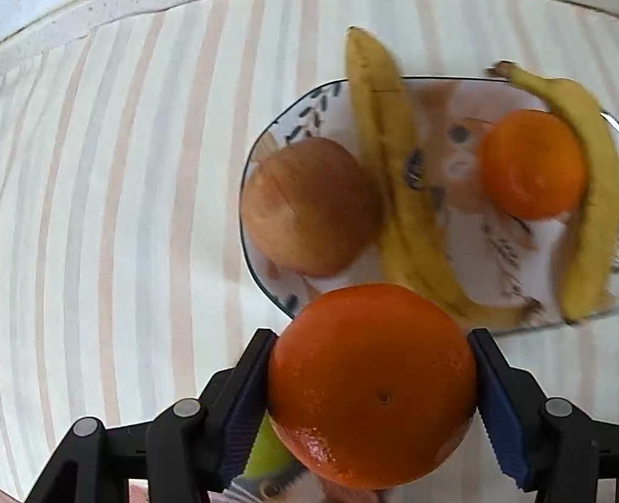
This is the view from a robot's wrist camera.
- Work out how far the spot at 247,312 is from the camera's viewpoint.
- 22.2 cm.
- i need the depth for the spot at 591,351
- 18.9 cm.
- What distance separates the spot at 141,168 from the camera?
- 25.0 cm.
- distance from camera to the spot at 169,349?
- 22.4 cm.
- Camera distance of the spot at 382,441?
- 8.2 cm.
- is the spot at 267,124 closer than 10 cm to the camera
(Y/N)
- N.
